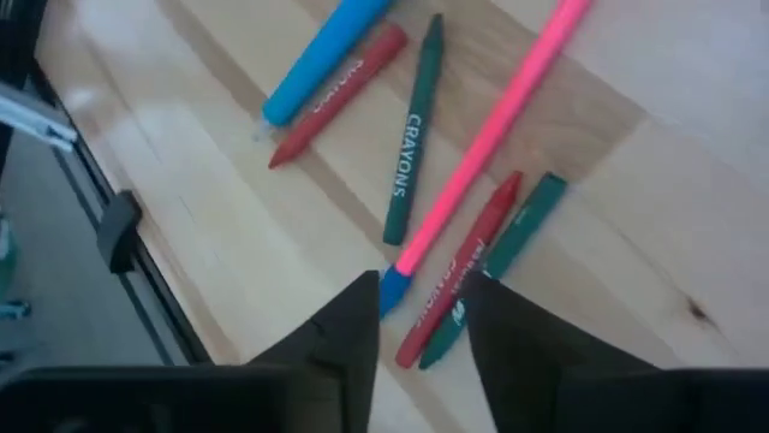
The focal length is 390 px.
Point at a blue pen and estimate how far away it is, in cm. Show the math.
Position in the image: (321, 55)
Edges: (307, 47), (333, 68)
Span in the image = sqrt((333 - 307)^2 + (68 - 47)^2) = 33 px
True span ≈ 1.4 cm
Distance = focal length * true span / span in the image = 390 * 1.4 / 33 = 16.5 cm
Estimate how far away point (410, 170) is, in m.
0.150
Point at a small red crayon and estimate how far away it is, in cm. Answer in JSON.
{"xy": [500, 203], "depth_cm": 13.4}
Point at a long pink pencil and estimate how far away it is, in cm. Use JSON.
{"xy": [458, 182], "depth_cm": 14.0}
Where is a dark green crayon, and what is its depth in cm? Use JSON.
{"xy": [430, 58], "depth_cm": 14.5}
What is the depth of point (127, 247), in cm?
26.9
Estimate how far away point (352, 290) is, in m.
0.091
